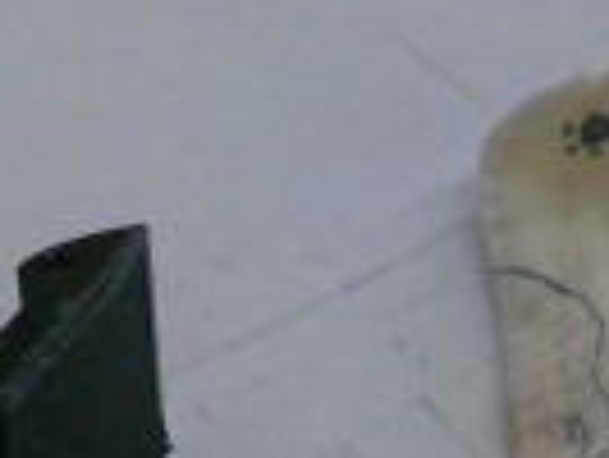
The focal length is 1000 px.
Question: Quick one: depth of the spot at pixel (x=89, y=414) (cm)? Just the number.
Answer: 8

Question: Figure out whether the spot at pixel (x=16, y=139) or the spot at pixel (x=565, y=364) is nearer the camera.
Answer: spot at pixel (x=565, y=364)

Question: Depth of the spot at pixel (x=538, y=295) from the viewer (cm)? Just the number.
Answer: 22

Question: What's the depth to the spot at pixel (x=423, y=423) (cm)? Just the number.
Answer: 19

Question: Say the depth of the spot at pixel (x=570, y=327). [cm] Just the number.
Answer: 21

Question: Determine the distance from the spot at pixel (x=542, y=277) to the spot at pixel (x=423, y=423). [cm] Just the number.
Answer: 5

